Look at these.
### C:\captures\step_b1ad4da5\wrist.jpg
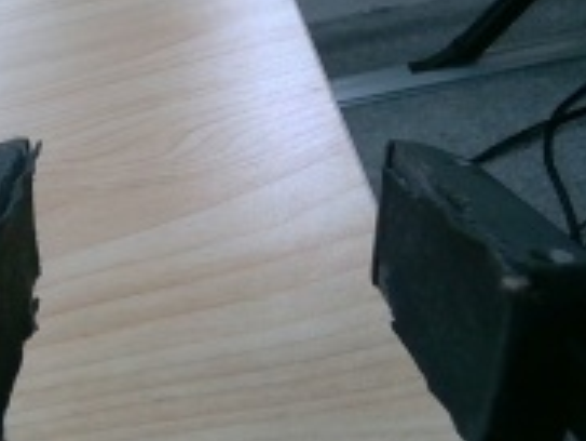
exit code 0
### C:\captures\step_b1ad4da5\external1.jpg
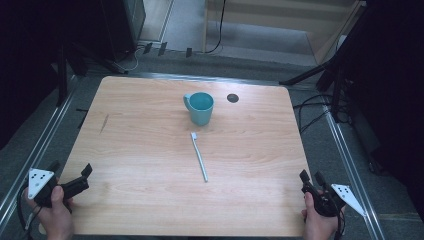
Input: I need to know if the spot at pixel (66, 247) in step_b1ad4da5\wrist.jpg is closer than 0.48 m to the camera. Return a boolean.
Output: true
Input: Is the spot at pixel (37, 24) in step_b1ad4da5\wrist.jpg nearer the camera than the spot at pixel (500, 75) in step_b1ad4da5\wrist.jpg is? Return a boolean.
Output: true
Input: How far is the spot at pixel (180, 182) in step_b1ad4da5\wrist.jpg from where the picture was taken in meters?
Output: 0.209
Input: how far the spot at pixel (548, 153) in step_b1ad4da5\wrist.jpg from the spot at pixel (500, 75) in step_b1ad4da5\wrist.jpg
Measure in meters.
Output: 0.243
